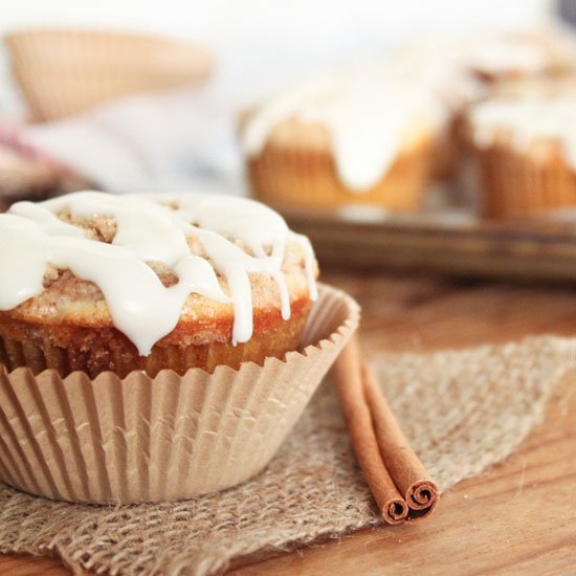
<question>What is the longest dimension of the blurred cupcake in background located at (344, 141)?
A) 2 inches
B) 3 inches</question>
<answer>B</answer>
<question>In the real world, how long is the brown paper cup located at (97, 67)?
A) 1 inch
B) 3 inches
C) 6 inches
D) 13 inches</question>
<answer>B</answer>
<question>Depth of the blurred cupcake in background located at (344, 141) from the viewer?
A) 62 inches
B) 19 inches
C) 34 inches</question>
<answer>B</answer>
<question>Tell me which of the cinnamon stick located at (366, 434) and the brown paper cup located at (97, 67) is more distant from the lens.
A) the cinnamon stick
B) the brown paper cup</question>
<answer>B</answer>
